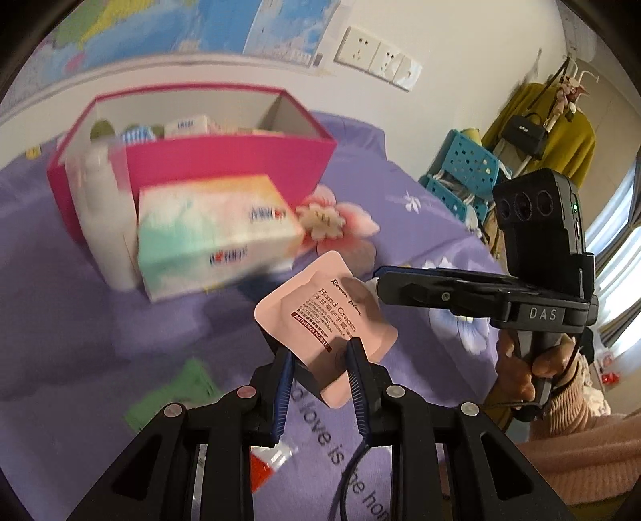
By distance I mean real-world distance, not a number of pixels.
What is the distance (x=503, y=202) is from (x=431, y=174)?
0.822 m

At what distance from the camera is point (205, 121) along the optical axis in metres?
0.193

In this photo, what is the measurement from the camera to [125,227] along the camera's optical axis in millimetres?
123

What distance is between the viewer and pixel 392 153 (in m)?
0.653

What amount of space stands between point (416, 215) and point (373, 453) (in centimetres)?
36.0

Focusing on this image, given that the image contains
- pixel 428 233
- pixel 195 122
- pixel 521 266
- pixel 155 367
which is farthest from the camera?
pixel 428 233

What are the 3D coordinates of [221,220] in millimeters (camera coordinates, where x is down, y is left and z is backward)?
(-43, 71, -162)

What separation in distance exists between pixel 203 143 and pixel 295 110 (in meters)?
0.175

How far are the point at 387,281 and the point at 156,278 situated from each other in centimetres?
14.8

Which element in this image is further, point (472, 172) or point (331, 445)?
point (472, 172)

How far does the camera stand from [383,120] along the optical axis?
1.722 feet

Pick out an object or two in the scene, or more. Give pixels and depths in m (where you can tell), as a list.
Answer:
- white bottle (104,209)
- purple flowered bedsheet (80,281)
- red-and-white packet (265,465): 0.122 m
- pastel tissue pack (212,229): 0.156 m
- pink hand cream pouch (321,305): 0.131 m
- open pink box (224,156): 0.184 m

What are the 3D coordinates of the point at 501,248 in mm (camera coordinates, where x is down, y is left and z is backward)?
(-176, -959, -1050)

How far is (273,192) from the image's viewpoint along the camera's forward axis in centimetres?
20.5

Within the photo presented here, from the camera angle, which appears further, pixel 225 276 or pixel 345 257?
pixel 345 257

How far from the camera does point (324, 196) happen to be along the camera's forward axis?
321 millimetres

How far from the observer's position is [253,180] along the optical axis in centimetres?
20.8

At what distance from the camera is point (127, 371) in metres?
0.124
